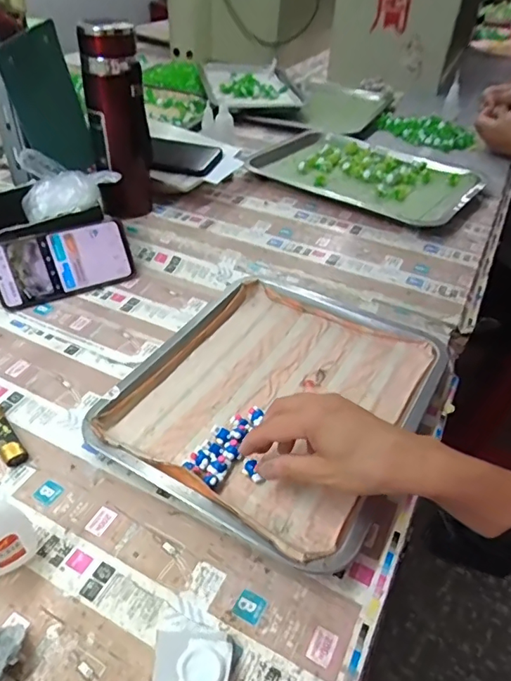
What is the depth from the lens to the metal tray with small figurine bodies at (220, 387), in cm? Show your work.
Opposite edges: (90, 411), (363, 541)
Physical size parallel to the image plane ≈ 30.1 cm
Size in the image = √((363 − 90)² + (541 − 411)²) = 302 px
Focal length ≈ 500 px
Depth = focal length × physical size ÷ size in the image = 500 × 30.1 ÷ 302 = 49.8 cm
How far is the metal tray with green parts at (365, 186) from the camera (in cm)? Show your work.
Opposite edges: (261, 151), (465, 207)
Physical size parallel to the image plane ≈ 34.0 cm
Size in the image = √((465 − 261)² + (207 − 151)²) = 212 px
Depth = focal length × physical size ÷ size in the image = 500 × 34.0 ÷ 212 = 80.2 cm
